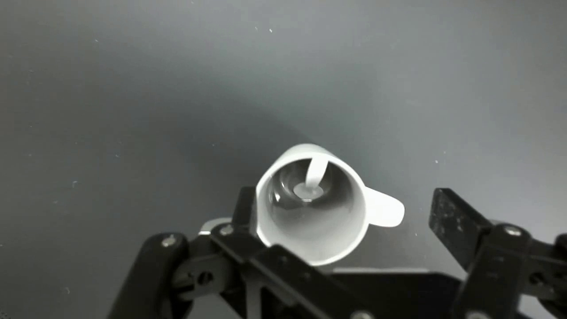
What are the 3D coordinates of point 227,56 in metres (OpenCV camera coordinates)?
(-0.061, -0.111, 0.343)

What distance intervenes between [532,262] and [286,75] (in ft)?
0.907

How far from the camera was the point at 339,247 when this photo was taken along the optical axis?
249mm

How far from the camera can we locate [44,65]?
0.360 meters

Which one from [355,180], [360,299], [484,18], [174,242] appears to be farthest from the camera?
[484,18]

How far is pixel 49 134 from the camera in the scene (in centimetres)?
37.4

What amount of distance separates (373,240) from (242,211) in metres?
0.271

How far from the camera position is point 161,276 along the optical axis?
91 mm

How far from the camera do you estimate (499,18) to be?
32.1 cm

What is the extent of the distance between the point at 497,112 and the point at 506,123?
0.015 metres

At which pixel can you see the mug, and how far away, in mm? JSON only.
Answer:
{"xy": [310, 230], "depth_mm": 299}

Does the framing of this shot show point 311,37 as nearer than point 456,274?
Yes

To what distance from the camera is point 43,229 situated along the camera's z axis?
0.396 meters

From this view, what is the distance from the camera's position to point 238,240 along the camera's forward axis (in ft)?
0.362

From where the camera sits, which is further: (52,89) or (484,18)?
(52,89)

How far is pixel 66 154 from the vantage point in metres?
0.377

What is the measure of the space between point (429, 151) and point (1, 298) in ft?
1.818

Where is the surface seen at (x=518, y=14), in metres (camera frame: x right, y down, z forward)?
(0.228, -0.144, 0.320)
